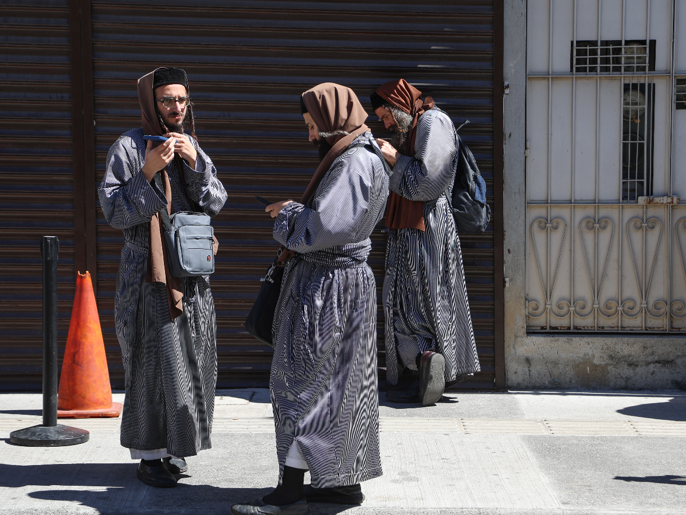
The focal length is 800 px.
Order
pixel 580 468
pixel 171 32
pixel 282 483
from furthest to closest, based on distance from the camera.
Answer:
pixel 171 32 > pixel 580 468 > pixel 282 483

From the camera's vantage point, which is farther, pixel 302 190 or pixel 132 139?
pixel 302 190

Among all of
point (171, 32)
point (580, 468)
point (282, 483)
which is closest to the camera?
point (282, 483)

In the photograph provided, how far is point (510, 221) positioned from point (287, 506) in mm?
3274

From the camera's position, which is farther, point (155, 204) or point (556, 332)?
point (556, 332)

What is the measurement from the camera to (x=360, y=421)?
3.63m

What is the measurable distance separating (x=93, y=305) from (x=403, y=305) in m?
2.14

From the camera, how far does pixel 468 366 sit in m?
5.75

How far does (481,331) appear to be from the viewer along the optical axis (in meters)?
6.15

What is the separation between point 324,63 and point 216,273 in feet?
5.85

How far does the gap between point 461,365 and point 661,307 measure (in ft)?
5.52

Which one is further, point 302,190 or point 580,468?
point 302,190

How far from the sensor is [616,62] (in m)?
6.11

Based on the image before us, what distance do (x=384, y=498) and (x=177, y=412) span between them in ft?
3.58

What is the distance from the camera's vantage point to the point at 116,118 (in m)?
5.96

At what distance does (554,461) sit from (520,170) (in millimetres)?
2417

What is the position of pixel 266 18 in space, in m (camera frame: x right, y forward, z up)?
(-0.58, 5.99, 1.79)

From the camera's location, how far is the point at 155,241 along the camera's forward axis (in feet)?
12.9

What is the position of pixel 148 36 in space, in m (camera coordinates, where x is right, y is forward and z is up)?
(-1.45, 5.95, 1.65)

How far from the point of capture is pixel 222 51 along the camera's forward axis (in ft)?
19.6

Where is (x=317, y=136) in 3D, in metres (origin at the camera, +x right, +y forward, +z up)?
(-0.12, 3.64, 0.55)

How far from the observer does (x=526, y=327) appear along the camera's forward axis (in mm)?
6227

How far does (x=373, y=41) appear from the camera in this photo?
237 inches
